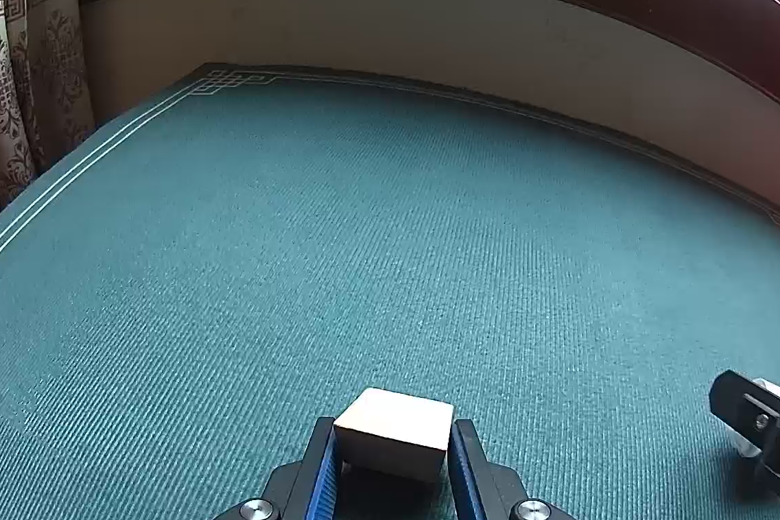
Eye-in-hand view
- the small wooden cube at (392, 432) physical width: 31 millimeters
- depth reading for the small wooden cube at (392, 432): 108 millimeters
